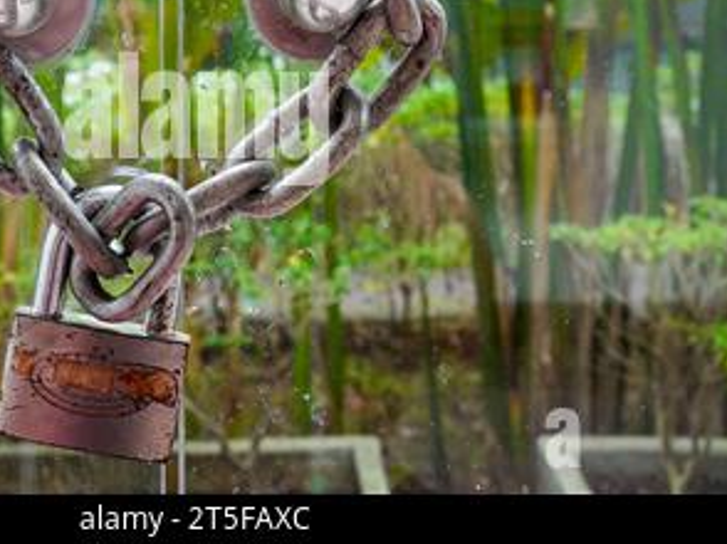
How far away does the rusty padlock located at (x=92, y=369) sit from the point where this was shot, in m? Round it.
0.63 metres
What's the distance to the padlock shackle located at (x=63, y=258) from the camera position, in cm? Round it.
61 centimetres
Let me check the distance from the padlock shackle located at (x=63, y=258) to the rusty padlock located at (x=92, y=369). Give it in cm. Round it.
4 centimetres
